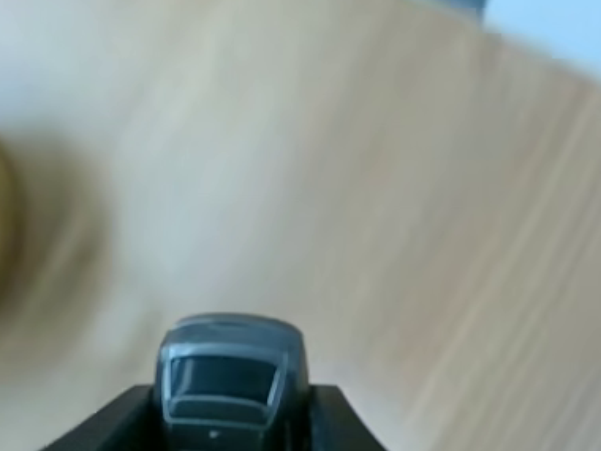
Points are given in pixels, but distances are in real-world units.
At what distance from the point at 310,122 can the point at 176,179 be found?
7.2 cm

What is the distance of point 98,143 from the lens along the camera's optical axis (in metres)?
0.315

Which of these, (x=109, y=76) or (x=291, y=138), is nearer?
(x=291, y=138)

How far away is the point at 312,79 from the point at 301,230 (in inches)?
2.90

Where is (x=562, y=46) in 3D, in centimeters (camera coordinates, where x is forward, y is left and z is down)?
(27.6, -11.8, -8.0)

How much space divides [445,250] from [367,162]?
0.178 ft

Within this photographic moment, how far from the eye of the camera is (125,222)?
30.5 centimetres

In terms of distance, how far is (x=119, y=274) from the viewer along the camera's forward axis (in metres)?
0.302

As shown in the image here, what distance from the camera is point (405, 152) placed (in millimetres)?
285

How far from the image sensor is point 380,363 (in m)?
0.272

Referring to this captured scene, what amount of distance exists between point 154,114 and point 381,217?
12.6 cm

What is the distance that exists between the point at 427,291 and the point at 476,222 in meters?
0.038

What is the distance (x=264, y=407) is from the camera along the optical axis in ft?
0.332

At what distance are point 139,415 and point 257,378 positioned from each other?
0.068 feet

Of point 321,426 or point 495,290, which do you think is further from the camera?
point 495,290

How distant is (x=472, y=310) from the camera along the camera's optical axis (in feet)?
0.882

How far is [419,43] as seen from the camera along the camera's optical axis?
0.957 ft

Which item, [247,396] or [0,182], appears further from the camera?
[0,182]

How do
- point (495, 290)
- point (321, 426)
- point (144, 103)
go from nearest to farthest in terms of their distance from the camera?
point (321, 426), point (495, 290), point (144, 103)

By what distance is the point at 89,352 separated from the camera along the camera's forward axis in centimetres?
29.8

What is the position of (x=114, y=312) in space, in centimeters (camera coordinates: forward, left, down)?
(29.9, 9.1, 4.3)

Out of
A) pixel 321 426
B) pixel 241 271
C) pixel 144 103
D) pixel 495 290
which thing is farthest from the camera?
pixel 144 103

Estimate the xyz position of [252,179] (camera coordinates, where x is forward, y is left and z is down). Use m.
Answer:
(0.297, 0.023, -0.022)
